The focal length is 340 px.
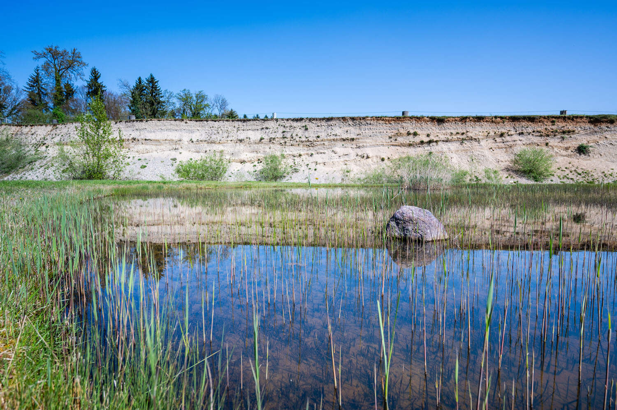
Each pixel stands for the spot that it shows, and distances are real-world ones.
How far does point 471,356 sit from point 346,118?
117 feet

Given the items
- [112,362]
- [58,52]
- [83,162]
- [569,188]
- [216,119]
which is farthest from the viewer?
[58,52]

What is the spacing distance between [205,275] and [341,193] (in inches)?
461

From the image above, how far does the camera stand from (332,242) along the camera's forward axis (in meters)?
6.57

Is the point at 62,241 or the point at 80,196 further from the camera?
the point at 80,196

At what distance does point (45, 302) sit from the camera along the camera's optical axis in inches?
131

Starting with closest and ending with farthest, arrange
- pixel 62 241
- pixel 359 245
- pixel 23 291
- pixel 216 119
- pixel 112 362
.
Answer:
1. pixel 112 362
2. pixel 23 291
3. pixel 62 241
4. pixel 359 245
5. pixel 216 119

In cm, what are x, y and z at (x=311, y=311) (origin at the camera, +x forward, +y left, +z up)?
(362, -3, -112)

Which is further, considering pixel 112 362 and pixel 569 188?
pixel 569 188

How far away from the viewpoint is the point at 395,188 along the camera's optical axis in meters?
20.0

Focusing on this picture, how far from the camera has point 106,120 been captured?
94.4ft

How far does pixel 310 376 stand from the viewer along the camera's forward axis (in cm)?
259

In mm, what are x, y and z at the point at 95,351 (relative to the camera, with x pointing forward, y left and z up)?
(2641, 1640, -1130)

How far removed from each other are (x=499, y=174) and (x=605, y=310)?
30.5 metres

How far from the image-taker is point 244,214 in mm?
9609

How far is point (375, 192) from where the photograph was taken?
52.8 ft

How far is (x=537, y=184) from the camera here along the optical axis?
24.1 m

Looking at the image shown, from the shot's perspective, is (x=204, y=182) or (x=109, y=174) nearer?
(x=204, y=182)

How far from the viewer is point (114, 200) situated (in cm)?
1344

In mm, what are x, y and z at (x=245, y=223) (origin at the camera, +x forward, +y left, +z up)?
(8258, 1522, -451)

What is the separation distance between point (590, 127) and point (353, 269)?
38239 mm

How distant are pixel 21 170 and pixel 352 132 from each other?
111 ft

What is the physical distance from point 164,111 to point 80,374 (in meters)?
63.6
